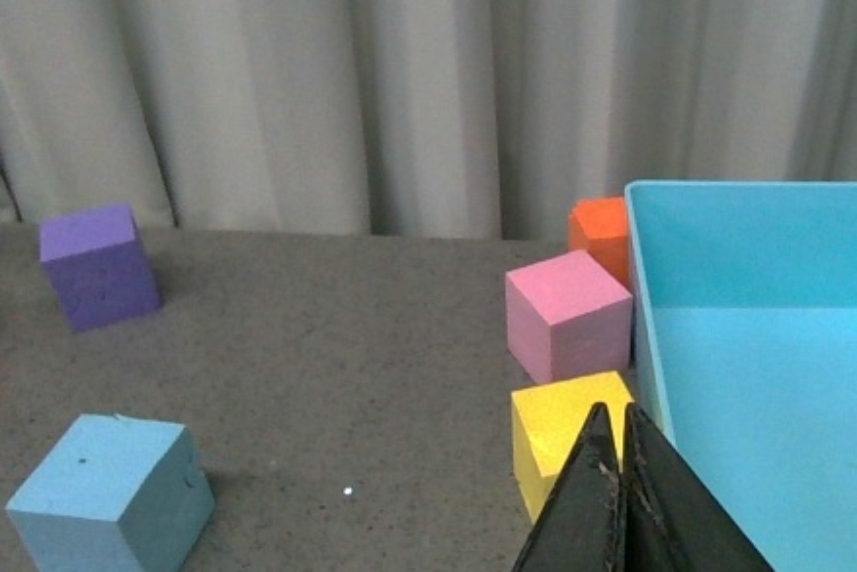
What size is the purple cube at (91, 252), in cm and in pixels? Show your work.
Actual size ≈ 8.0 cm
Endpoints: (78, 212), (113, 320)
Size in the image = √((113 − 78)² + (320 − 212)²) = 114 px
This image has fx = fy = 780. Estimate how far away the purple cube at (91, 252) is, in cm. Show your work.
Distance from the camera = focal length × actual size / size in the image = 780 × 8.0 / 114 = 54.7 cm
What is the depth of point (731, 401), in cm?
47.8
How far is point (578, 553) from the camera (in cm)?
7.2
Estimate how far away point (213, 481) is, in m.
0.429
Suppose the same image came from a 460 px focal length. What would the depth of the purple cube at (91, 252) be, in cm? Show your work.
Distance from the camera = focal length × actual size / size in the image = 460 × 8.0 / 114 = 32.3 cm
